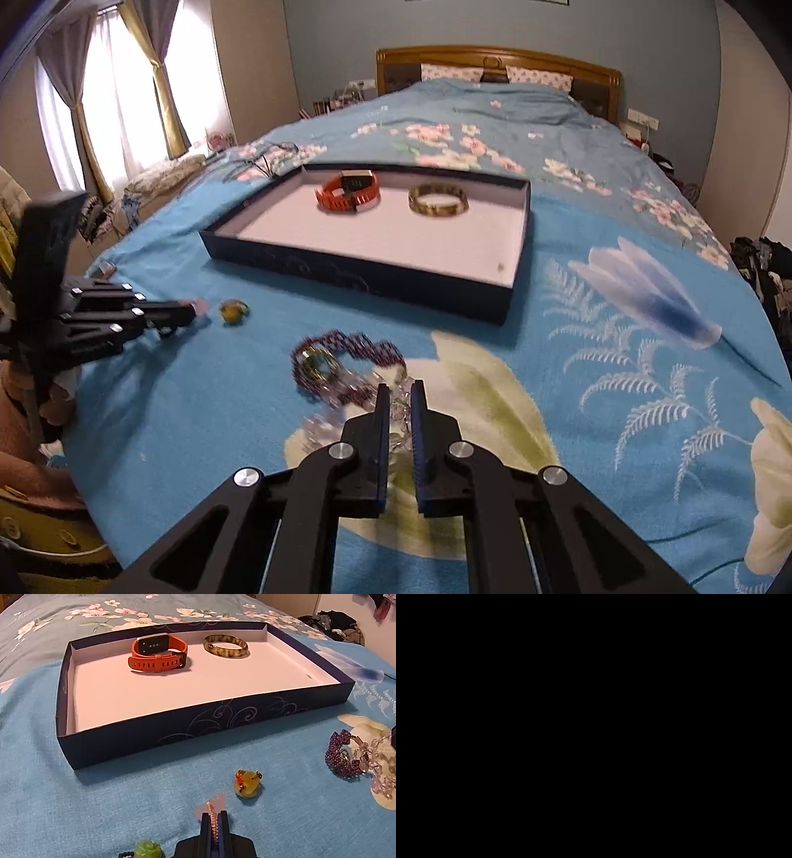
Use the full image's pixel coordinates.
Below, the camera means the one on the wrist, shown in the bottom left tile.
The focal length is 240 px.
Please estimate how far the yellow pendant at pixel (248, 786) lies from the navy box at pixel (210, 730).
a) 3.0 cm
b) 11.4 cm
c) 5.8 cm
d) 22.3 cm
c
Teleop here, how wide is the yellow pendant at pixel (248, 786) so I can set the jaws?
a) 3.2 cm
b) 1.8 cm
b
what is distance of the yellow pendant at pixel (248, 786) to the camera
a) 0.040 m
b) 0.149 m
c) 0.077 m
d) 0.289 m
b
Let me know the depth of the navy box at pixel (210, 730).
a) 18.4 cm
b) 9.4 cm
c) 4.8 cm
a
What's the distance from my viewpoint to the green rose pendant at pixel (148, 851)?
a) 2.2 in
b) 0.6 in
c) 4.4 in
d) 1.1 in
c
